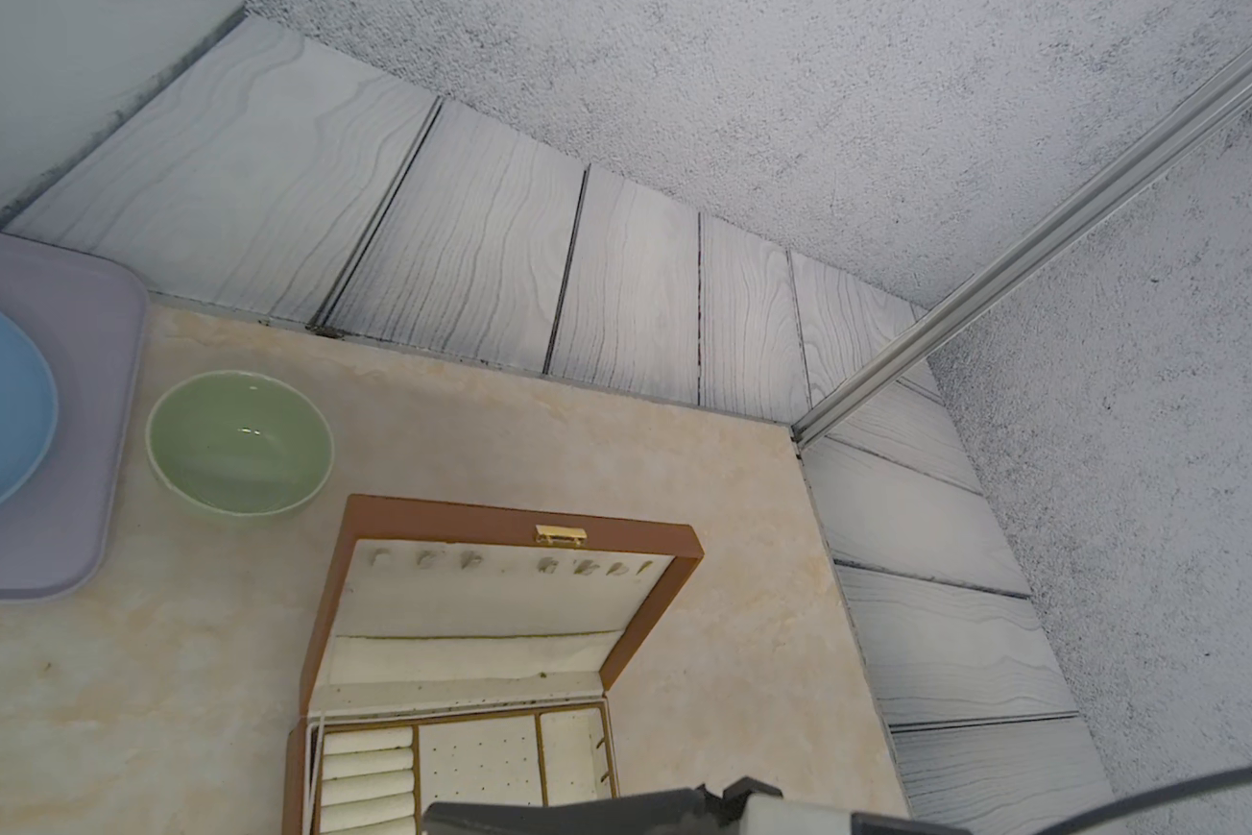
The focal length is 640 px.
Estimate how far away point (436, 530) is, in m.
0.359
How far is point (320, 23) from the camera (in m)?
0.438
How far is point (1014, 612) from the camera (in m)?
0.751
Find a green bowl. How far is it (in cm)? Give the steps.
Pixel: (237, 449)
Endpoints: (239, 371), (239, 515)
Span in the image = 515 - 371 = 144 px
Physical span ≈ 10.2 cm
Distance from the camera = focal length × physical span / span in the image = 640 × 10.2 / 144 = 45.3 cm
